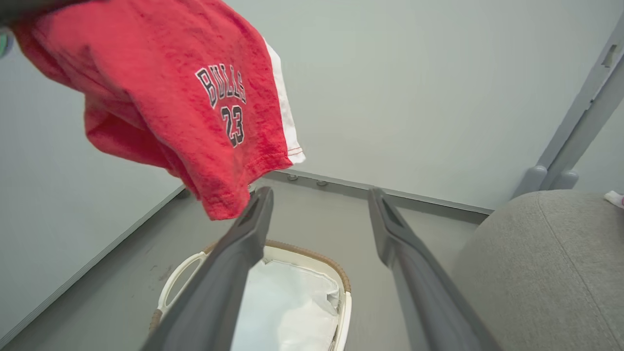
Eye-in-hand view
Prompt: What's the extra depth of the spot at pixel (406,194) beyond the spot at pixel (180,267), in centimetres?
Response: Around 29.7 cm, I think.

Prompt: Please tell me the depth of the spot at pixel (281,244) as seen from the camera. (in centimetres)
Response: 47.3 cm, roughly.

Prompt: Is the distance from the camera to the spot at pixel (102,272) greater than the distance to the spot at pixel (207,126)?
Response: Yep

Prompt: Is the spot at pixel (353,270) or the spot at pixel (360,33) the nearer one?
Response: The spot at pixel (360,33) is in front.

